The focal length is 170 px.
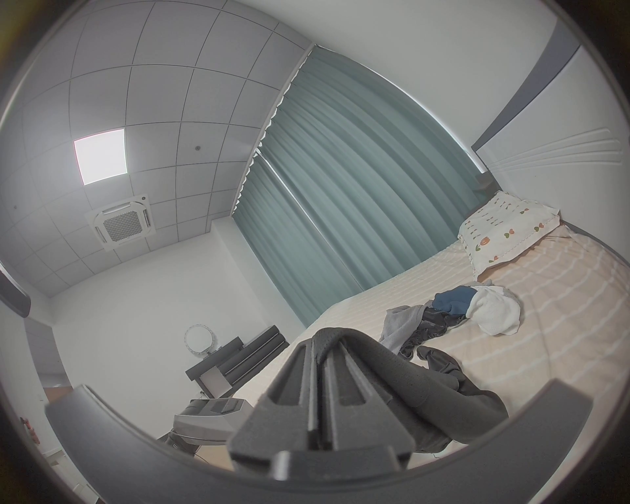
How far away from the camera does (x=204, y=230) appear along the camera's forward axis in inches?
126.30

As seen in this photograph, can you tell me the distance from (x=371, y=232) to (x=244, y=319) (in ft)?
8.725

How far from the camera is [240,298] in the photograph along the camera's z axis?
10.009 ft

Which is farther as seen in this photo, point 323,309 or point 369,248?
point 323,309

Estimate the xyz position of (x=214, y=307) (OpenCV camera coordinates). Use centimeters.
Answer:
(-180.8, 99.6, 272.5)

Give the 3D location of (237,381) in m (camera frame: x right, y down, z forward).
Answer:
(-1.180, 1.975, 2.079)

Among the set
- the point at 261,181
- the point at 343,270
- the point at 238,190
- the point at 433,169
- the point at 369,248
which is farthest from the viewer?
the point at 238,190

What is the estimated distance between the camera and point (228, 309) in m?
2.836

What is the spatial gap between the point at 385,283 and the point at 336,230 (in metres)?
0.863

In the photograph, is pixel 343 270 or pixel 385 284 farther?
pixel 343 270

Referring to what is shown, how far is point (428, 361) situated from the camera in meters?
0.365

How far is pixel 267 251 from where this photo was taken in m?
3.008

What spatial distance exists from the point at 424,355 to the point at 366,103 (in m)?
1.943

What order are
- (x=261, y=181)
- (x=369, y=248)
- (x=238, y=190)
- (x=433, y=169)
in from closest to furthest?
(x=433, y=169), (x=369, y=248), (x=261, y=181), (x=238, y=190)

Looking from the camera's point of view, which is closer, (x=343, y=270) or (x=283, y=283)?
(x=343, y=270)

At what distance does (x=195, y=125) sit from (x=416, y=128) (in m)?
2.270

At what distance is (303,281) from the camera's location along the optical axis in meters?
2.668

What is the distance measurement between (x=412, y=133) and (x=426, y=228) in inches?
33.69

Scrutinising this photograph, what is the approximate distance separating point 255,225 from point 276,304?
59.09 inches

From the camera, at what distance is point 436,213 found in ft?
4.232

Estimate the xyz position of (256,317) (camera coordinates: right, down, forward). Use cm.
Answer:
(-110.2, 123.3, 303.6)

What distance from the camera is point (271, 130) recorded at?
2034 millimetres

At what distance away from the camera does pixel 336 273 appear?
86.71 inches
